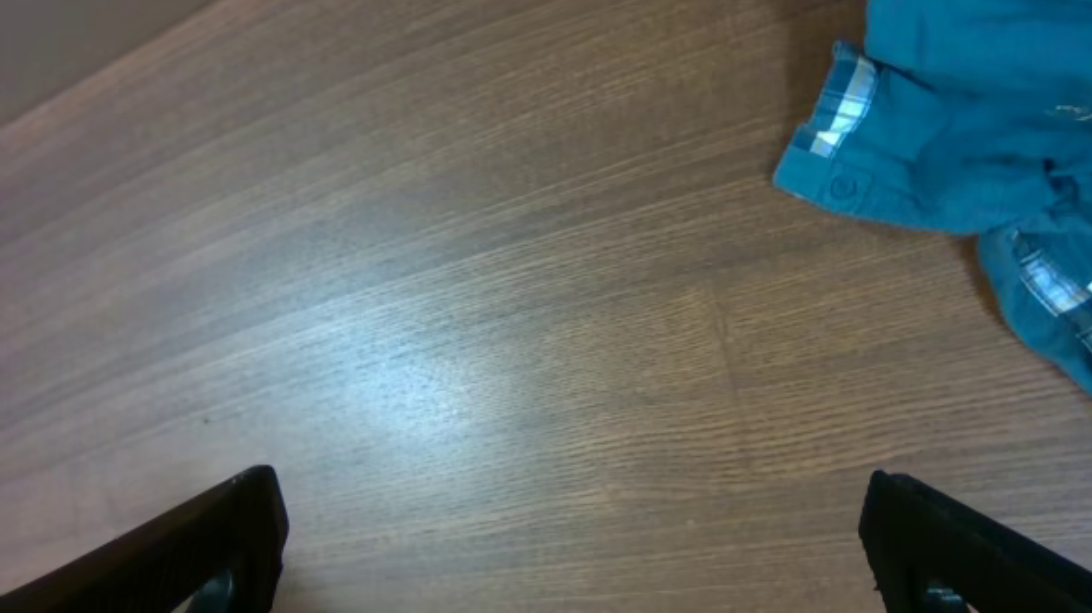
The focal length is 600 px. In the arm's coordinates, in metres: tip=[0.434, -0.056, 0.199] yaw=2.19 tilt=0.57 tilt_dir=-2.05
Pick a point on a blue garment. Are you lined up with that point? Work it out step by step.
Blue garment: at (994, 130)
Spot straight below the gripper: (709, 381)
Error right in the image ≈ 0.118 m
Error up in the image ≈ 0.109 m
Image right, in the arm's axes = (cos(yaw), sin(yaw)) = (cos(2.19), sin(2.19)) = (-0.580, 0.814)
Image up, in the arm's axes = (-sin(yaw), cos(yaw)) = (-0.814, -0.580)
Move = error right × image right + error up × image up = 0.118 × (-0.580, 0.814) + 0.109 × (-0.814, -0.580) = (-0.157, 0.033) m
Target = tip + move = (0.434, -0.056) + (-0.157, 0.033) = (0.277, -0.023) m
Length of the move = √((-0.157)² + 0.033²) = 0.160 m
Lined up (within 0.02 m)? 0.160 ≥ 0.02, so no
